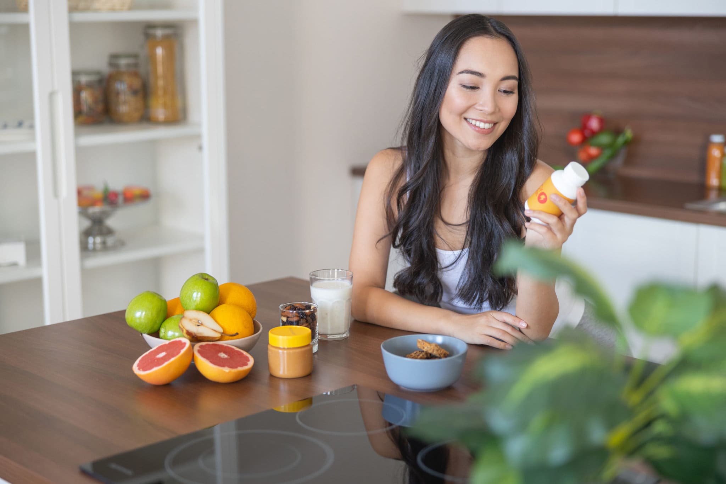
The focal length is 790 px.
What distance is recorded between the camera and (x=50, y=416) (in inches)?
42.4

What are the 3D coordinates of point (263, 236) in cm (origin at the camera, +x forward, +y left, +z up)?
(319, 40, 2)

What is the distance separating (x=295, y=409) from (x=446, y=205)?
877 millimetres

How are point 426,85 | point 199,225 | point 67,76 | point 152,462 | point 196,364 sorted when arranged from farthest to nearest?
point 199,225
point 67,76
point 426,85
point 196,364
point 152,462

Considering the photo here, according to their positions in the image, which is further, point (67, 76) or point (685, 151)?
point (685, 151)

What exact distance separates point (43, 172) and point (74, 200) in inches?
5.0

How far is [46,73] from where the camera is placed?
7.60 feet

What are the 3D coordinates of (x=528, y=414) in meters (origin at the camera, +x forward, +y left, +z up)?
(0.46, -0.10, -0.10)

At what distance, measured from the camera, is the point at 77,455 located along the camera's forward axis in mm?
963

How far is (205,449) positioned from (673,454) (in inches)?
24.1

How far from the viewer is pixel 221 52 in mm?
2621

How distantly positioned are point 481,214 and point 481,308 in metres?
0.21

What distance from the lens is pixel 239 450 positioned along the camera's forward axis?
3.19 ft

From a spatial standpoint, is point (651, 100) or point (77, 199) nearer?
point (77, 199)

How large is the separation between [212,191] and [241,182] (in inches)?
14.6

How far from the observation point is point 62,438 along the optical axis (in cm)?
101

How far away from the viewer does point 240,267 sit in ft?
10.3

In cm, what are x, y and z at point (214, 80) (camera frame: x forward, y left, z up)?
(262, 49, 54)

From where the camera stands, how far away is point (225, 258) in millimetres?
2793

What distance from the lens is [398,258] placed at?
6.55 ft

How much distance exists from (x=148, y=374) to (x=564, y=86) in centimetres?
265

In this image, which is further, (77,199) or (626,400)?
(77,199)

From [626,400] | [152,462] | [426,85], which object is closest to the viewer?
[626,400]
